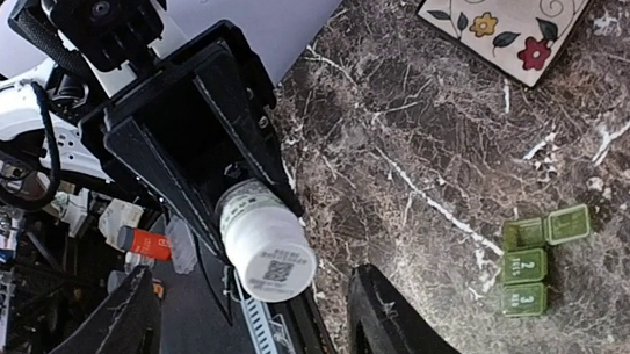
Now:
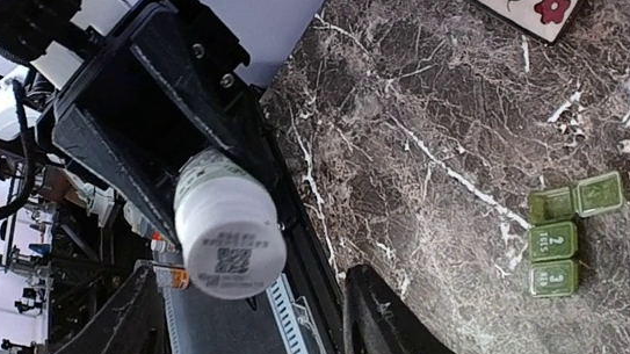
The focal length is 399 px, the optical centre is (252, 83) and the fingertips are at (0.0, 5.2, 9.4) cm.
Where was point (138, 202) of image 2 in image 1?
[187, 214]
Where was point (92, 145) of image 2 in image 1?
[147, 157]
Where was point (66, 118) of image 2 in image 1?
[121, 128]
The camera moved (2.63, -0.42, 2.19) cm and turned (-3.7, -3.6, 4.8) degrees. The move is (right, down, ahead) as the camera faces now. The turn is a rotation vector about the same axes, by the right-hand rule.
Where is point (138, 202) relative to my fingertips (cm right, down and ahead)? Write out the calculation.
Match in image 1: (187, 214)
Lens distortion: small
Corrected for the turn = (187, 214) rotated by (3.7, 3.6, -4.8) degrees = (223, 189)
Parallax in x = 223 − 138 = 85 px
Pixels from centre = 223 − 252 = -29 px
Depth = (focal length × move right − pixels from centre × move ahead) ÷ parallax = (399 × 2.63 − (-29) × 2.19) ÷ 85 = (1049.37 − (-63.51)) ÷ 85 = 1112.88 ÷ 85 = 13.1 cm
Right of the camera ≈ -4.0 cm
Down from the camera ≈ 4.2 cm
Offset = (right, down, depth) − fingertips = (-4.0, 4.2, 13.1) − (0.0, 5.2, 9.4) = (-4.0, -1.0, 3.7) cm
Between the fingers? no
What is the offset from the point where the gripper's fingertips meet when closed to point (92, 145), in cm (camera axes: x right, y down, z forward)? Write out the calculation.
Match in image 1: (147, 157)
Lens distortion: small
Corrected for the turn = (147, 157) rotated by (3.7, 3.6, -4.8) degrees = (180, 137)
Parallax in x = 180 − 92 = 88 px
Pixels from centre = 180 − 252 = -72 px
Depth = (focal length × move right − pixels from centre × move ahead) ÷ parallax = (399 × 2.63 − (-72) × 2.19) ÷ 88 = (1049.37 − (-157.68)) ÷ 88 = 1207.05 ÷ 88 = 13.7 cm
Right of the camera ≈ -5.9 cm
Down from the camera ≈ 2.3 cm
Offset = (right, down, depth) − fingertips = (-5.9, 2.3, 13.7) − (0.0, 5.2, 9.4) = (-5.9, -2.9, 4.3) cm
Between the fingers? no
